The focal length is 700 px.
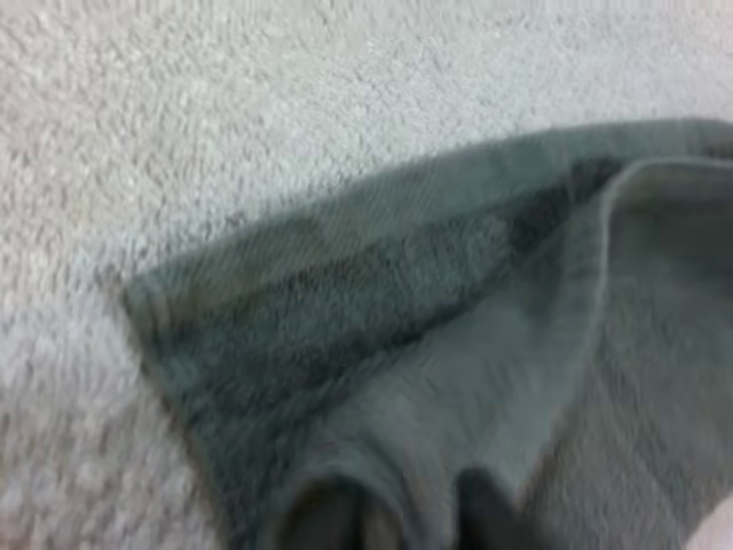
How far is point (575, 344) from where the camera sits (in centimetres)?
16.2

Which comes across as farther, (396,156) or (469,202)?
(396,156)

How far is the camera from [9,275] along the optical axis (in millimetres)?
136

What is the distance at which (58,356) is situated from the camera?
0.460 ft

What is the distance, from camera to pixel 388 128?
19.7cm

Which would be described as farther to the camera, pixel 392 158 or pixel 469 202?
pixel 392 158

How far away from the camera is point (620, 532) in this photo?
6.41 inches

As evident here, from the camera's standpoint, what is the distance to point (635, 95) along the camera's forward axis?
273mm

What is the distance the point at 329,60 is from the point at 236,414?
0.110 meters

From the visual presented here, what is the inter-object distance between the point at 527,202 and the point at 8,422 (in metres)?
0.116

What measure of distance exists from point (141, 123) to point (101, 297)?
40 mm

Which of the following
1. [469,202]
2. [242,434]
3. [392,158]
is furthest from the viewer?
[392,158]

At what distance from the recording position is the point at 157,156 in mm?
156

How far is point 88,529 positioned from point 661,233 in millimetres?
153

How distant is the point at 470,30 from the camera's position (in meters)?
0.221

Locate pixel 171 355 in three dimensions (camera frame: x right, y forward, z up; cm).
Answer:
(-3.3, 10.9, -1.1)

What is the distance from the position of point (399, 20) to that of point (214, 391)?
13.5 centimetres

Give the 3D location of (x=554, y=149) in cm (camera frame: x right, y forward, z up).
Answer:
(4.1, 16.8, 3.3)

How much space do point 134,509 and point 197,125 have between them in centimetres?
8.6

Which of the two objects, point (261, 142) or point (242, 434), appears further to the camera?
point (261, 142)

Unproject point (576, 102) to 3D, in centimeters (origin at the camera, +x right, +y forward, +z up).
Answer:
(6.9, 25.0, 6.6)

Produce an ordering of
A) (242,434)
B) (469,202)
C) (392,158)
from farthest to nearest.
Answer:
(392,158), (469,202), (242,434)

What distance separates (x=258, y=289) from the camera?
0.392ft
